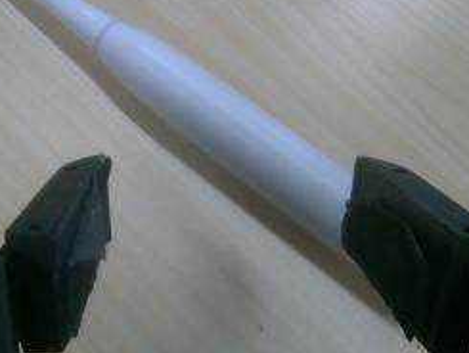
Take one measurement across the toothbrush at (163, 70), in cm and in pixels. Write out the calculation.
True span ≈ 2.4 cm
Edges: (141, 101), (178, 50)
Apparent span = √((178 − 141)² + (101 − 50)²) = 63 px
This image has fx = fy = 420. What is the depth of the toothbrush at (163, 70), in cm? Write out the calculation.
Depth = focal length × true span / apparent span = 420 × 2.4 / 63 = 16.0 cm
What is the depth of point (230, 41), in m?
0.18
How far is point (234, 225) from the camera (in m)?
0.15
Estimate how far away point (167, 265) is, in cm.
14.4
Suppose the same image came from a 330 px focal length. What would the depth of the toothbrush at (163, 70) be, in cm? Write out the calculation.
Depth = focal length × true span / apparent span = 330 × 2.4 / 63 = 12.6 cm
